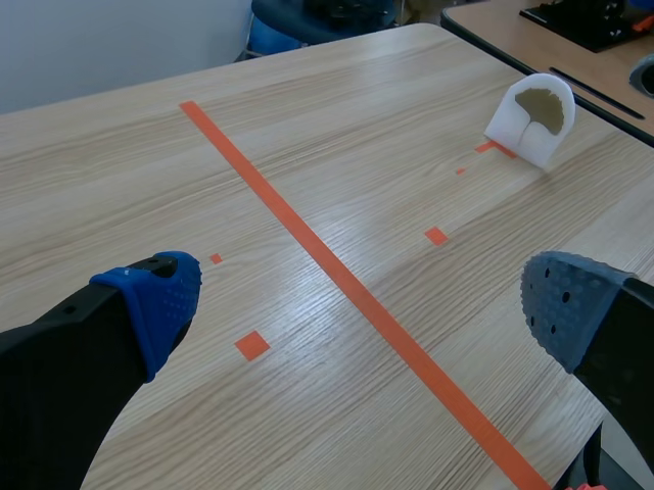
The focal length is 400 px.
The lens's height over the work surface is 30 centimetres.
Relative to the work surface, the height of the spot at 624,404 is 22 centimetres.
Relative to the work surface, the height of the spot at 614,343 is 23 centimetres.
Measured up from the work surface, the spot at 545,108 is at 7 centimetres.
